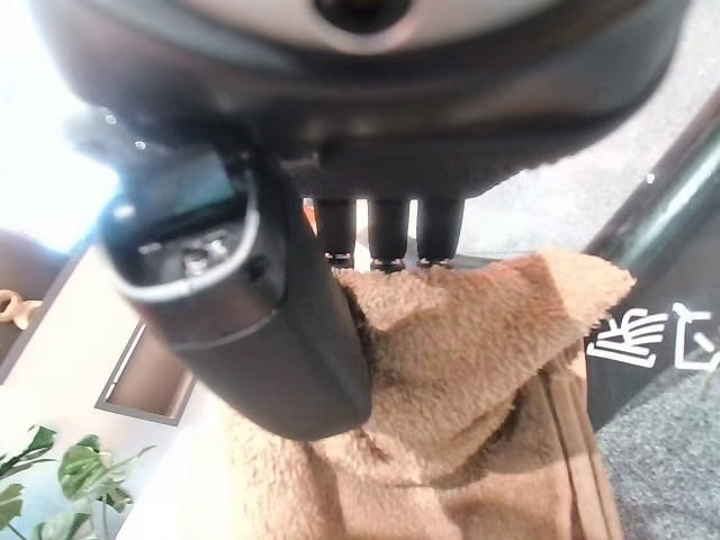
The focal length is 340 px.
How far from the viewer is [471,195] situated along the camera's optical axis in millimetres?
76

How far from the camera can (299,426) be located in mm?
76

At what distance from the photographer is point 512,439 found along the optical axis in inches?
4.15

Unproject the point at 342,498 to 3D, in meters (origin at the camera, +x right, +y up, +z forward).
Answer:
(-0.005, -0.067, 0.104)

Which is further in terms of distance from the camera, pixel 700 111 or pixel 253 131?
pixel 700 111

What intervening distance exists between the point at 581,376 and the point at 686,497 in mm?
66

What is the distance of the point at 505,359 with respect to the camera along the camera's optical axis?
0.08 metres

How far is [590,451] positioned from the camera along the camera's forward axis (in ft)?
0.34

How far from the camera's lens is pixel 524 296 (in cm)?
8.5

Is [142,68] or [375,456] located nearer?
[142,68]

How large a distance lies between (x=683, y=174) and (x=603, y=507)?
132 millimetres

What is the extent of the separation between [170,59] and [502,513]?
0.452ft

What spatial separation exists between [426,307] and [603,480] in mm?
78

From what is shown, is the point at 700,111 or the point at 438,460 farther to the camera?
the point at 700,111

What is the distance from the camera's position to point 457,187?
72mm

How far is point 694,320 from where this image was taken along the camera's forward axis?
128 mm

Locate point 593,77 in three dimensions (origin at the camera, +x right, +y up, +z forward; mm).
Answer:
(32, 28, 46)

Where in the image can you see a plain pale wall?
(68, 350)
